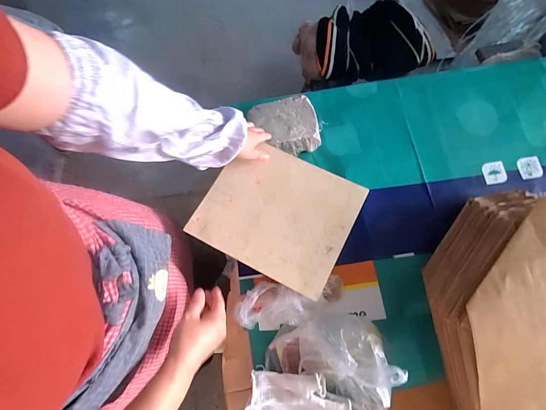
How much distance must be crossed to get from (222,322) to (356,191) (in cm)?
34.1

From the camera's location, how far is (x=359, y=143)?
0.720 metres

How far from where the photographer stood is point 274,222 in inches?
22.06

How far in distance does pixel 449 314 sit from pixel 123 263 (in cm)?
50.5

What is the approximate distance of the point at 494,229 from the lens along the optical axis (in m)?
0.501

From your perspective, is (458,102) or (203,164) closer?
(203,164)

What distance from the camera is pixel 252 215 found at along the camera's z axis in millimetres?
571

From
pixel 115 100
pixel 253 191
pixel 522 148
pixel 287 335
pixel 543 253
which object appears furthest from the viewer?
pixel 522 148

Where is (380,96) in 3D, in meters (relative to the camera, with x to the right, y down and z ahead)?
(0.266, -0.268, 0.732)

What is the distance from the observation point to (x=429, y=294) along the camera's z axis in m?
0.535

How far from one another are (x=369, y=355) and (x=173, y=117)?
47.6 cm

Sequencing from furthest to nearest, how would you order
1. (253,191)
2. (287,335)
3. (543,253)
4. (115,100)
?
(253,191)
(287,335)
(543,253)
(115,100)

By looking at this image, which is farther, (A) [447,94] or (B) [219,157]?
(A) [447,94]

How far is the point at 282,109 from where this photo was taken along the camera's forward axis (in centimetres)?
68.3

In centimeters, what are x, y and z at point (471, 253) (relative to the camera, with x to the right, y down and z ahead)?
(35.2, 8.5, 51.0)

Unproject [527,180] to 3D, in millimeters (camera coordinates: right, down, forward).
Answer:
(582, -55, 661)

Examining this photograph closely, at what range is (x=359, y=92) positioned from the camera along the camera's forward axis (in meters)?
0.744

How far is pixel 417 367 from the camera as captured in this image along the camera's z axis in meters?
0.525

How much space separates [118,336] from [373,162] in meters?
0.601

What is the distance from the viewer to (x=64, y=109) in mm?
290

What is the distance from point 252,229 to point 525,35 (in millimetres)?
1383

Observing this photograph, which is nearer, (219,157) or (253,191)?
(219,157)

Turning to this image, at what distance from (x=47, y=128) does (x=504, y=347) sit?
0.649m
